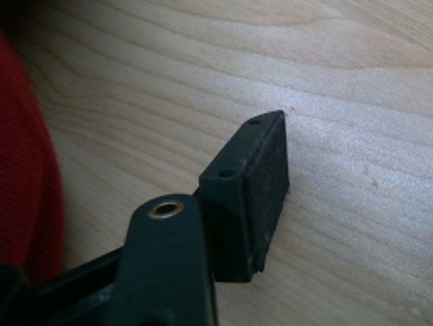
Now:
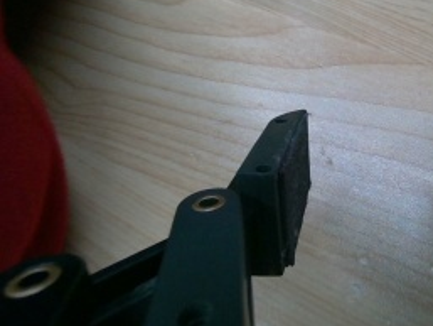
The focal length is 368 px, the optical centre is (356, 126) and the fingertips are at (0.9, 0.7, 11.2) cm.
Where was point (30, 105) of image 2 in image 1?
[19, 106]
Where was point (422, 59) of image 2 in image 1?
out of view
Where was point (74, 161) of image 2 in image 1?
[74, 165]
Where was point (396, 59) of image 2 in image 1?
out of view
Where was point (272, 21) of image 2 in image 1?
[305, 9]
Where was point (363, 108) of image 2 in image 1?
[412, 121]
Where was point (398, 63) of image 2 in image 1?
out of view
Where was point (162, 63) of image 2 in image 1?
[178, 51]
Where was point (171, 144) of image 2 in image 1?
[186, 150]
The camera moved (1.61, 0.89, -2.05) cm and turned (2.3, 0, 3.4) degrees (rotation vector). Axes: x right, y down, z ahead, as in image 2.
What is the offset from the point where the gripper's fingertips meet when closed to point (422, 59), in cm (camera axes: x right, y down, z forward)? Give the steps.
Match in image 1: out of view, so can't triangulate
Depth ≈ 15.4 cm
Right of the camera = (x − centre x) × depth / focal length = (422 − 356) × 15.4 / 368 = 2.8 cm
Down from the camera = (y − centre y) × depth / focal length = (59 − 126) × 15.4 / 368 = -2.8 cm
From the fingertips = (right, down, depth) − fingertips = (2.8, -2.8, 15.4) − (0.9, 0.7, 11.2) = (1.9, -3.5, 4.2) cm
Between the fingers? no
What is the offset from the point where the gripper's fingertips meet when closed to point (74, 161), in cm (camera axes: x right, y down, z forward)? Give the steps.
Match in image 1: (74, 165)
Lens distortion: small
With the camera's turn undone = (74, 165) rotated by (-2.3, 0, -3.4) degrees = (76, 197)
Disparity in y = 197 − 161 = 36 px
Pixels from centre = 197 − 126 = 71 px
Depth = (focal length × move down − pixels from centre × move ahead) / disparity = (368 × 0.89 − 71 × (-2.05)) / 36 = (327.52 − (-145.55)) / 36 = 473.07 / 36 = 13.1 cm
Right of the camera = (x − centre x) × depth / focal length = (74 − 356) × 13.1 / 368 = -10.0 cm
Down from the camera = (y − centre y) × depth / focal length = (161 − 126) × 13.1 / 368 = 1.2 cm
From the fingertips = (right, down, depth) − fingertips = (-10.0, 1.2, 13.1) − (0.9, 0.7, 11.2) = (-10.9, 0.5, 1.9) cm
Between the fingers? no
